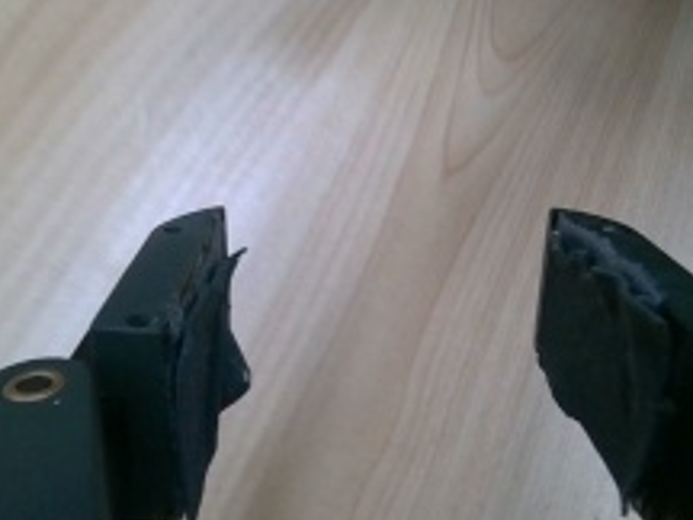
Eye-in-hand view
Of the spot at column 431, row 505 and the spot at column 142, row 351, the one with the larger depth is the spot at column 431, row 505.
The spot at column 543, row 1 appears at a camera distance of 227 millimetres.
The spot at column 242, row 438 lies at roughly 159 millimetres from the camera.
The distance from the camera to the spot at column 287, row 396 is 165 millimetres.
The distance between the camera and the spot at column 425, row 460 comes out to 164 millimetres.
